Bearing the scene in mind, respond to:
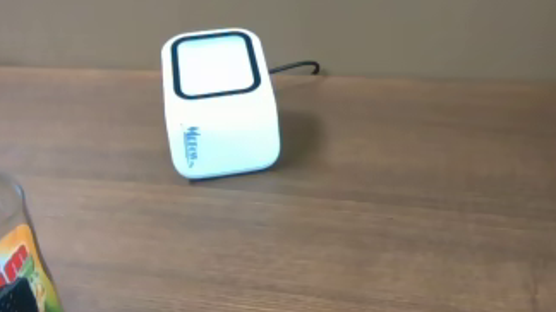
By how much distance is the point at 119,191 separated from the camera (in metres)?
0.46

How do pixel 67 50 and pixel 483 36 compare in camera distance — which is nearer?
pixel 483 36

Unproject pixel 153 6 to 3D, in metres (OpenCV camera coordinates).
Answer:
(-0.142, -0.173, 0.635)

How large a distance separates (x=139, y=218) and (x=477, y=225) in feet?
0.81

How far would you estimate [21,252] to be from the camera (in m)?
0.24

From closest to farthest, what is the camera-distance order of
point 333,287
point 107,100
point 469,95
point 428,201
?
1. point 333,287
2. point 428,201
3. point 469,95
4. point 107,100

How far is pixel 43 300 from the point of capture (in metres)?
0.26

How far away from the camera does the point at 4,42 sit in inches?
27.91

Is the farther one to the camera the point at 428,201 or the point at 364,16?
the point at 364,16

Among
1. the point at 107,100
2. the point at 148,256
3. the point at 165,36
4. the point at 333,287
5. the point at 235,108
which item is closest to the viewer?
the point at 333,287

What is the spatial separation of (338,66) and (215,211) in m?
0.27

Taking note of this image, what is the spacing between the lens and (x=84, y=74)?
2.229 ft

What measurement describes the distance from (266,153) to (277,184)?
0.091 feet

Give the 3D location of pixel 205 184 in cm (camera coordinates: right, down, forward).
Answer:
(-5.8, 2.2, 45.9)

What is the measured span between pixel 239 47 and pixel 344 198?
0.17 metres

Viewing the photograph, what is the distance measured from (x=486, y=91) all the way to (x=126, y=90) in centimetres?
39.4

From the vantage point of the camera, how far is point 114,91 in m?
0.63

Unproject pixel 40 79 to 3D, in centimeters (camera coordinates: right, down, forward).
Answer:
(-28.3, -9.2, 67.3)

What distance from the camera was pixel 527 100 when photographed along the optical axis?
1.794ft

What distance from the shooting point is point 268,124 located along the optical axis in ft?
1.48

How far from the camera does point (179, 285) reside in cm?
36.3

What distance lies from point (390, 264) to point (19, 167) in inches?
13.24

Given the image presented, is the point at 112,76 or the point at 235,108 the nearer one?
the point at 235,108
